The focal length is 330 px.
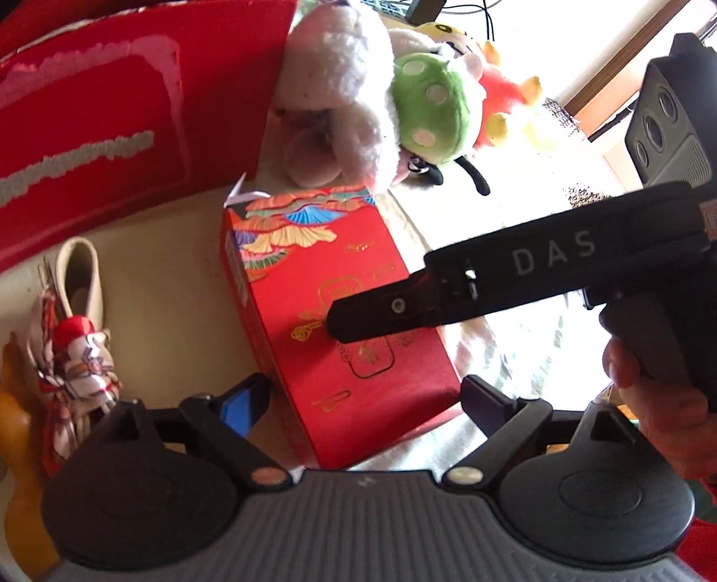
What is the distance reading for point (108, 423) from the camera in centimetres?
6.6

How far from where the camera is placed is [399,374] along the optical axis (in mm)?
142

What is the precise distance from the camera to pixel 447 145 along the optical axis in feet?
0.713

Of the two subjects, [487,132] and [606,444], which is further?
[487,132]

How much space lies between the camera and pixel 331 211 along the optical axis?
160 mm

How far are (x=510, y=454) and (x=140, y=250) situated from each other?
0.208 metres

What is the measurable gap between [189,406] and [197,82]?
6.01 inches

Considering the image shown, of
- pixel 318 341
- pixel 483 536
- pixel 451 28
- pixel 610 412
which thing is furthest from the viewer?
pixel 451 28

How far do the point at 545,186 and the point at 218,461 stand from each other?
452 millimetres

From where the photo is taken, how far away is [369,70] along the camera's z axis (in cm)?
15.7

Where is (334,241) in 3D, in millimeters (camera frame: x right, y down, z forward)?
(-16, -27, 155)

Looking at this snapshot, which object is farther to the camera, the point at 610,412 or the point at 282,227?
the point at 282,227

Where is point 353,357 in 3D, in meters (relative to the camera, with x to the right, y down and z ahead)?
(-0.007, 0.025, 0.138)

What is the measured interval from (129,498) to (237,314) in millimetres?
141

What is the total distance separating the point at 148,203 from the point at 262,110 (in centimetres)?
9.3

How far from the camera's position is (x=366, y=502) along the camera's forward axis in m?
0.053

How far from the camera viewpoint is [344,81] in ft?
0.511

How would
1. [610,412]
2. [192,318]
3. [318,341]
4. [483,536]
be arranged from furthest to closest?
[192,318], [318,341], [610,412], [483,536]

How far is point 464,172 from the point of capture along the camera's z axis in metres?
0.312

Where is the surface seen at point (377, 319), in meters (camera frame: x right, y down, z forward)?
(0.003, 0.008, 0.119)

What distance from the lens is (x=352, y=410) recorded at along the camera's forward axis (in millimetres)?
129

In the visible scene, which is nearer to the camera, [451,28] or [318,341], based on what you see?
[318,341]

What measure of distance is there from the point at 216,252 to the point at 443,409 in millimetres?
154
